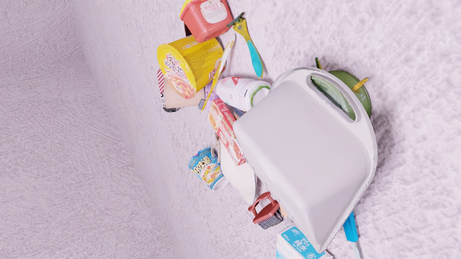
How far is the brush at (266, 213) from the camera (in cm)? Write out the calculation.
Opposite edges: (259, 195), (272, 226)
Physical size across the line of sight ≈ 7.8 cm
Size in the image = sqrt((272 - 259)^2 + (226 - 195)^2) = 34 px
Focal length ≈ 330 px
Distance from the camera = focal length * physical size / size in the image = 330 * 7.8 / 34 = 75.7 cm
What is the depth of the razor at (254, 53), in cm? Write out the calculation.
Opposite edges: (237, 16), (260, 78)
Physical size across the line of sight ≈ 12.8 cm
Size in the image = sqrt((260 - 237)^2 + (78 - 16)^2) = 66 px
Distance from the camera = focal length * physical size / size in the image = 330 * 12.8 / 66 = 64.0 cm
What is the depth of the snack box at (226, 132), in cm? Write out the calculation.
Opposite edges: (212, 101), (245, 162)
Physical size across the line of sight ≈ 16.5 cm
Size in the image = sqrt((245 - 212)^2 + (162 - 101)^2) = 69 px
Distance from the camera = focal length * physical size / size in the image = 330 * 16.5 / 69 = 78.9 cm
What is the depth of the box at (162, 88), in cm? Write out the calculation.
Opposite edges: (157, 71), (177, 111)
Physical size across the line of sight ≈ 14.6 cm
Size in the image = sqrt((177 - 157)^2 + (111 - 71)^2) = 45 px
Distance from the camera = focal length * physical size / size in the image = 330 * 14.6 / 45 = 107.1 cm
